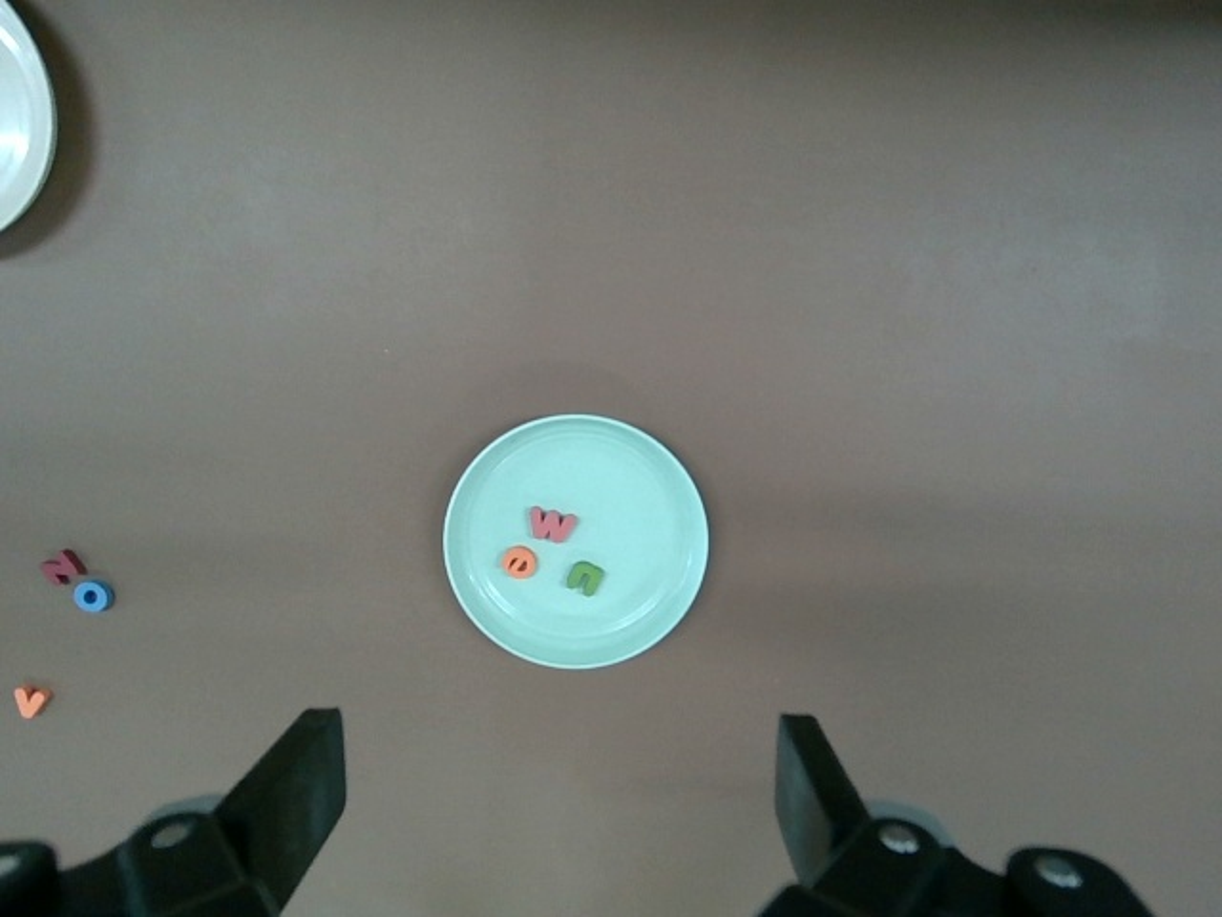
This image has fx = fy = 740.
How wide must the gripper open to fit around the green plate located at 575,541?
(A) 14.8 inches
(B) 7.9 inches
(B) 7.9 inches

